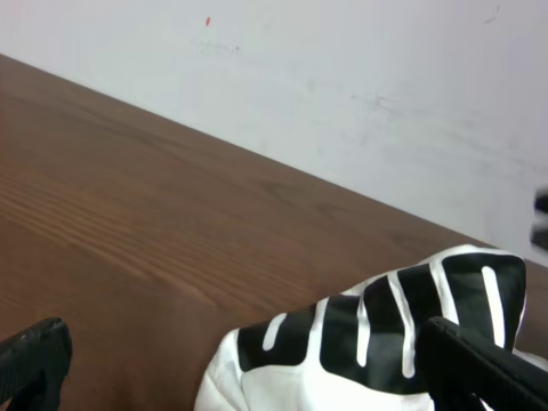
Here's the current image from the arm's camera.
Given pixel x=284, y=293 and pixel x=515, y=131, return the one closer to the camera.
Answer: pixel x=284, y=293
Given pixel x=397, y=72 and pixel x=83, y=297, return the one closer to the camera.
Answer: pixel x=83, y=297
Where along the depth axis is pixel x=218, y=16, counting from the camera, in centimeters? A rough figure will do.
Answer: 53
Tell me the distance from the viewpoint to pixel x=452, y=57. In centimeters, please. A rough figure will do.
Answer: 53
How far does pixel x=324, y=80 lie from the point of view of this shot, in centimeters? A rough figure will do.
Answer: 56
